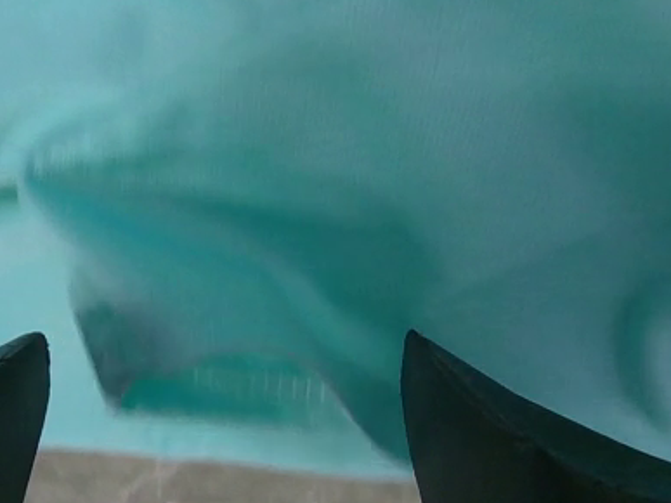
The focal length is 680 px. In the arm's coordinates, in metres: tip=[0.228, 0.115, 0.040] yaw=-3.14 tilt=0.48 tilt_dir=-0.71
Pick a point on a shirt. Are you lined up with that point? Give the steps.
Shirt: pixel (233, 288)
Where the gripper would land: (250, 306)
Offset right in the image ≈ -0.005 m
Offset up in the image ≈ 0.004 m
Image right, in the arm's axes = (cos(yaw), sin(yaw)) = (cos(-3.14), sin(-3.14)) = (-1.000, -0.002)
Image up, in the arm's axes = (-sin(yaw), cos(yaw)) = (0.002, -1.000)
Move = offset right * image right + offset up * image up = -0.005 * (-1.000, -0.002) + 0.004 * (0.002, -1.000) = (0.005, -0.004) m
Goal = tip + move = (0.228, 0.115) + (0.005, -0.004) = (0.233, 0.111) m
Length of the move = sqrt(0.005^2 + (-0.004)^2) = 0.006 m
Lined up (within 0.02 m)? 0.006 < 0.02, so yes
